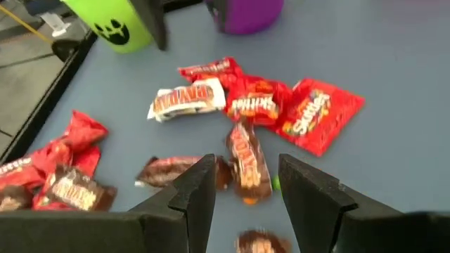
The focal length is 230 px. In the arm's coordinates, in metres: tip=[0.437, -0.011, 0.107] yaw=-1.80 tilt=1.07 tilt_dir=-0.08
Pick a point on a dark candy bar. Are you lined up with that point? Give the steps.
Dark candy bar: at (247, 165)
Spot straight below the gripper: (273, 232)
Offset right in the image ≈ -0.012 m
Offset up in the image ≈ 0.046 m
Image right, in the arm's axes = (cos(yaw), sin(yaw)) = (cos(-1.80), sin(-1.80)) = (-0.227, -0.974)
Image up, in the arm's axes = (-sin(yaw), cos(yaw)) = (0.974, -0.227)
Move = offset right × image right + offset up × image up = -0.012 × (-0.227, -0.974) + 0.046 × (0.974, -0.227) = (0.048, 0.001) m
Target = tip + move = (0.437, -0.011) + (0.048, 0.001) = (0.485, -0.010) m
Length of the move = √(0.048² + 0.001²) = 0.048 m
Lined up (within 0.02 m)? 0.048 ≥ 0.02, so no
